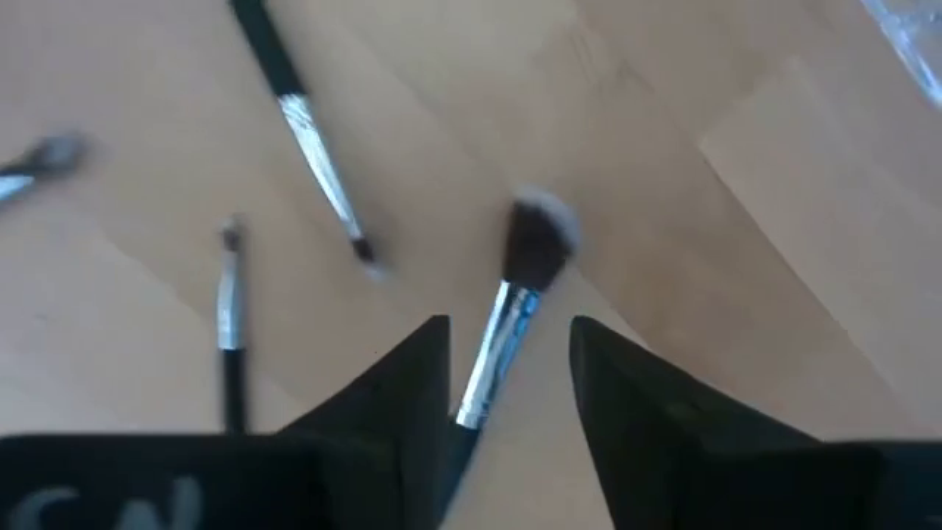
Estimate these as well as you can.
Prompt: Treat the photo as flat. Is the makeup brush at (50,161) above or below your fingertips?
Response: above

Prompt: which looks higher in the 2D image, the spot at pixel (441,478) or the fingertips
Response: the fingertips

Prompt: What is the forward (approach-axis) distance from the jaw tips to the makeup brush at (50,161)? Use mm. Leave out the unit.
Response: 37

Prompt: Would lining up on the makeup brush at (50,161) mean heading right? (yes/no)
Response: no

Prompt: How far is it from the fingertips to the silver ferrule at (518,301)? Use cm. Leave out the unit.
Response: 3.0

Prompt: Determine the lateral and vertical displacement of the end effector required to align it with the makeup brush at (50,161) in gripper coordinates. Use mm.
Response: 126 to the left / 36 up

